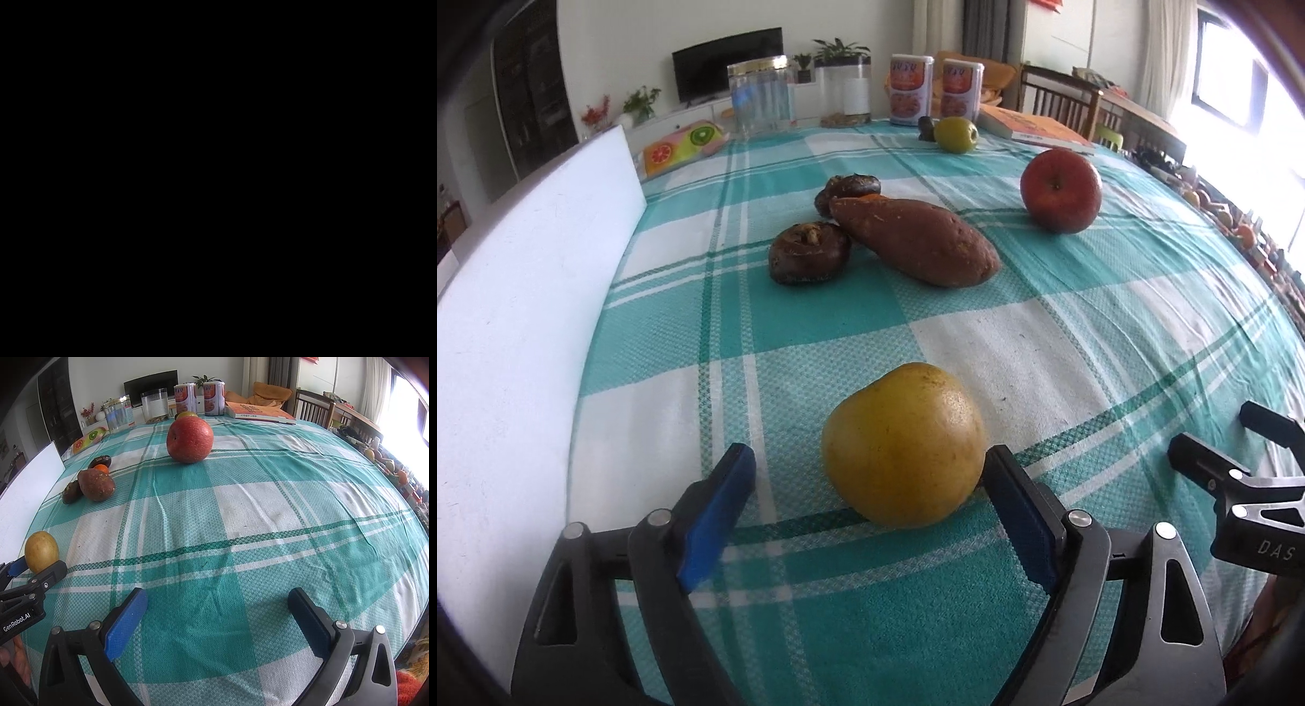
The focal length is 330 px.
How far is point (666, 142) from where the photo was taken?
0.318 meters

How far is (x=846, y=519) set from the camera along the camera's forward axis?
104 mm

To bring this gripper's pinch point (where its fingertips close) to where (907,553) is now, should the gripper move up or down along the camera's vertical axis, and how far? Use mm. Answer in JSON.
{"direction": "down", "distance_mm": 29}

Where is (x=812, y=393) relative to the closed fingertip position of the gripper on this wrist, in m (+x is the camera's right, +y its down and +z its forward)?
(-0.022, -0.021, 0.004)

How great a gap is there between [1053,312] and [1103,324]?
0.116ft

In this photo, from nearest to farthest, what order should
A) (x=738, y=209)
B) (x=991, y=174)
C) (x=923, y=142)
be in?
(x=738, y=209), (x=991, y=174), (x=923, y=142)

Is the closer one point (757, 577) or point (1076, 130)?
point (757, 577)

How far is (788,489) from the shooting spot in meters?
0.111

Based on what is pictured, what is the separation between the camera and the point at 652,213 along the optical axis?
256 millimetres

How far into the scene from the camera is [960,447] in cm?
8.4

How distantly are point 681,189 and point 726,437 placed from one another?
306 millimetres

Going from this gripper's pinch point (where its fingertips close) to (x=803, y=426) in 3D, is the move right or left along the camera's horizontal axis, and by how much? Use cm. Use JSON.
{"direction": "left", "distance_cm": 2.4}

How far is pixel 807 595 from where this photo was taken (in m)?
0.088

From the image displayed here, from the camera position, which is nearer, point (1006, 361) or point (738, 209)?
point (1006, 361)

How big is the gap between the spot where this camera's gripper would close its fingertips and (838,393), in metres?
0.024

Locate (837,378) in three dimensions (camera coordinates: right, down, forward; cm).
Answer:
(-1.3, 0.8, 13.9)

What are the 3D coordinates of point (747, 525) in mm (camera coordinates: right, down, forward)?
(-42, 58, 102)

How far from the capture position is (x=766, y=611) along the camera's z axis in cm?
8.3

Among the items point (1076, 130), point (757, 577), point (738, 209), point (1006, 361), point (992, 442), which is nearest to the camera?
point (757, 577)

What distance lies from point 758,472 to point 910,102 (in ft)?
1.647

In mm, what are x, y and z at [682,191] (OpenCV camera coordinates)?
(-193, -175, 280)

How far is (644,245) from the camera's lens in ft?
0.708

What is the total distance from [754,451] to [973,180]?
29.6 centimetres

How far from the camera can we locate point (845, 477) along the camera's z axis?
86 mm

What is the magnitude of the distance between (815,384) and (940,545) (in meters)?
0.080

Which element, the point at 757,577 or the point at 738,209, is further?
the point at 738,209

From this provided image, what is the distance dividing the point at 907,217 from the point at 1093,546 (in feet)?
0.510
